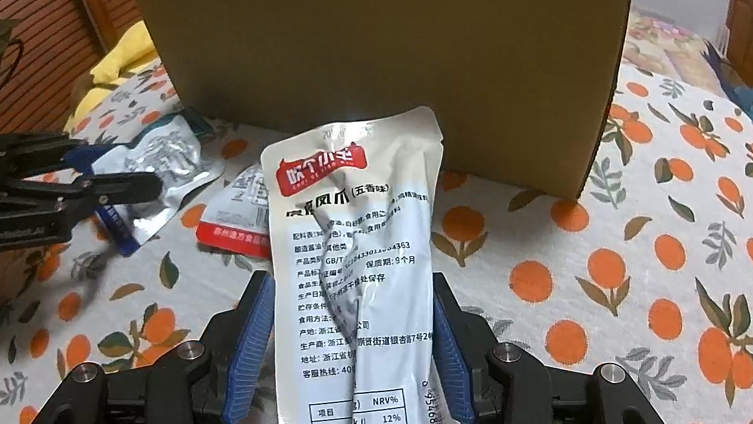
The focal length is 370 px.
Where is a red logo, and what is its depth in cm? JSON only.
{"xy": [323, 169], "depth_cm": 14.2}
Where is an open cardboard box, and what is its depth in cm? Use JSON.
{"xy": [387, 55], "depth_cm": 16.2}
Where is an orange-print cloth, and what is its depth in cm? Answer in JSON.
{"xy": [658, 267], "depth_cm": 12.6}
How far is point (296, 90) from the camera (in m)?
0.210
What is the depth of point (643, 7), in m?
1.321
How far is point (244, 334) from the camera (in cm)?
8.2
